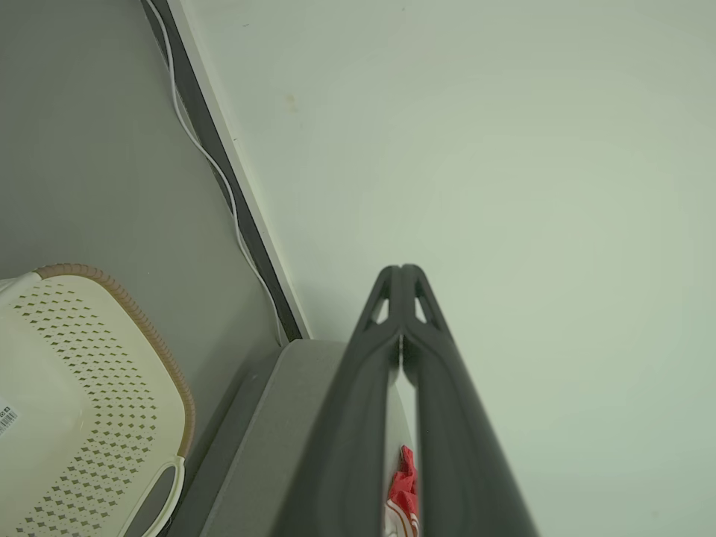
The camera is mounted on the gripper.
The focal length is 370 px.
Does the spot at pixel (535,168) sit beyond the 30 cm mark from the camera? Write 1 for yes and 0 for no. 1
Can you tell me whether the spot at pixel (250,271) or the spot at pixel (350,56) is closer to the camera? spot at pixel (350,56)
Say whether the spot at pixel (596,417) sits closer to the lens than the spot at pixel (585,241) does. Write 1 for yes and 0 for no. 0
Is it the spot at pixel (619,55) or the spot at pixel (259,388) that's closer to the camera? spot at pixel (619,55)
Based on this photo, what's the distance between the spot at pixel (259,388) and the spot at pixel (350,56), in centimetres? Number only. 53.9
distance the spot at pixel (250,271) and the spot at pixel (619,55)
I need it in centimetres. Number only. 72.6
